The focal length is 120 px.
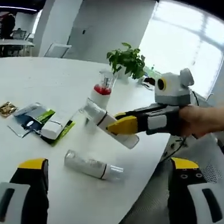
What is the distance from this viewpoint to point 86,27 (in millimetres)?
2828

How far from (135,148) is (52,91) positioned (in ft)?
1.29

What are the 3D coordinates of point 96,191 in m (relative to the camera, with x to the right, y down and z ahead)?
(-0.028, 0.156, 0.199)

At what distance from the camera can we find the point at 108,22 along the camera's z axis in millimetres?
2499

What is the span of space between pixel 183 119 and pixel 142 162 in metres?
0.17

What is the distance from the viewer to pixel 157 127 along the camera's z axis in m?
0.20

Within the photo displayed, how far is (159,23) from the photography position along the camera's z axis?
1976mm

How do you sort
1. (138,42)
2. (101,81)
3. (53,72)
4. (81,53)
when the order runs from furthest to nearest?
(81,53), (138,42), (53,72), (101,81)

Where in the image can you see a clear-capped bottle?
(94,166)

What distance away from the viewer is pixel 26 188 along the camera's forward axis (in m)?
0.05

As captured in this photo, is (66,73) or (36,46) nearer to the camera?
(66,73)

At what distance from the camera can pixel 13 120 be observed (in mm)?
249

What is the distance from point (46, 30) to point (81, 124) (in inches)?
111.14

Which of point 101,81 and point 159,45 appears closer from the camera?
point 101,81

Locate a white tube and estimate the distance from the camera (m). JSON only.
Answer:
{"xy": [56, 127], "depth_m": 0.256}

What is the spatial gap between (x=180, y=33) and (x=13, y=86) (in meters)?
2.77

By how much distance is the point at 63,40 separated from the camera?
2534mm

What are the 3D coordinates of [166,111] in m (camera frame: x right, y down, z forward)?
(0.096, 0.000, 0.198)

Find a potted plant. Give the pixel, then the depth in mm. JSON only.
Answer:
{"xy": [124, 59], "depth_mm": 950}

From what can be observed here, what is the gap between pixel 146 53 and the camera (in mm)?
2325
